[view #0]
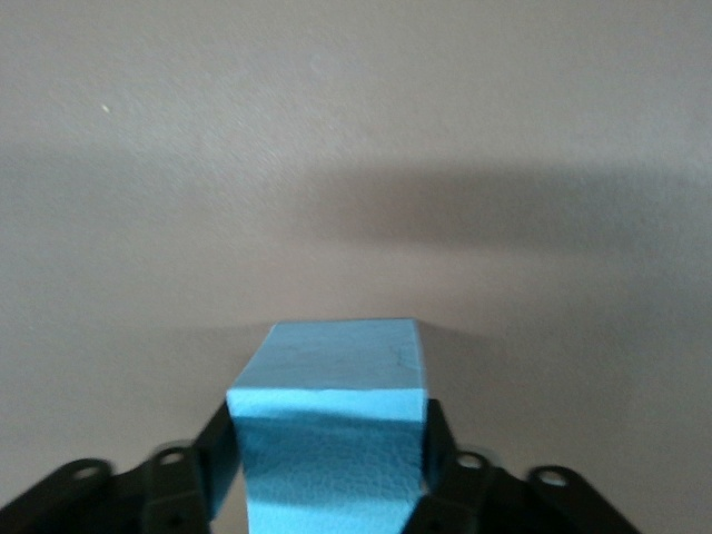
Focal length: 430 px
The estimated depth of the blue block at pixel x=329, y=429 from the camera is 0.131 m.
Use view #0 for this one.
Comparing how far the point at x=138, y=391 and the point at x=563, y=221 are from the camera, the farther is the point at x=138, y=391.
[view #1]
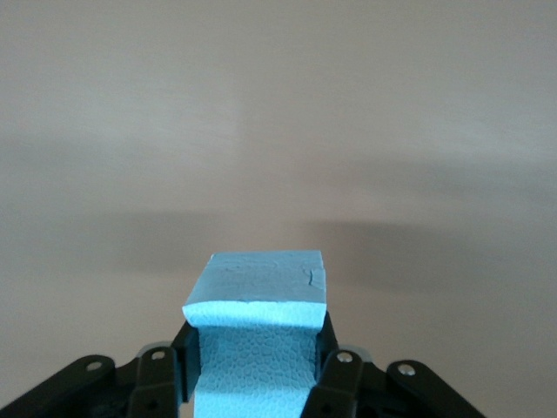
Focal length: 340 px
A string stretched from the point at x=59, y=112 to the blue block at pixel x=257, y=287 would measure 0.310 m.
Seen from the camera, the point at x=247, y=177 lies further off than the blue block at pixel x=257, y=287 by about 0.189 m.
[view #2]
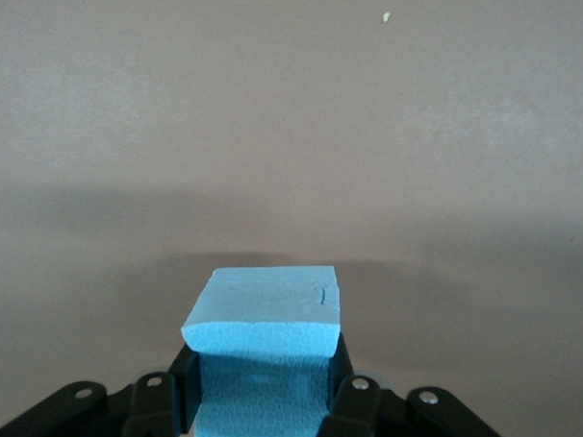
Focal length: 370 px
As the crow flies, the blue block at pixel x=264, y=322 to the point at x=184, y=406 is 0.038 m.
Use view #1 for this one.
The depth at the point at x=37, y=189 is 0.347 m.
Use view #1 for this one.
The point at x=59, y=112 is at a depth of 0.332 m.
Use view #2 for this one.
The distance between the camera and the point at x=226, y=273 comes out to 0.176 m.
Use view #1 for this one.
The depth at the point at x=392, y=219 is 0.336 m.
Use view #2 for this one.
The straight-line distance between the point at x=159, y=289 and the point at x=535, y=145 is 0.261 m.
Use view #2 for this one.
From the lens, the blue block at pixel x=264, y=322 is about 0.129 m away.
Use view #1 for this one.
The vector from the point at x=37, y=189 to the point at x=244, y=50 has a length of 0.256 m.
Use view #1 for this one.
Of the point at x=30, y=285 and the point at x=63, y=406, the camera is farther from the point at x=30, y=285.
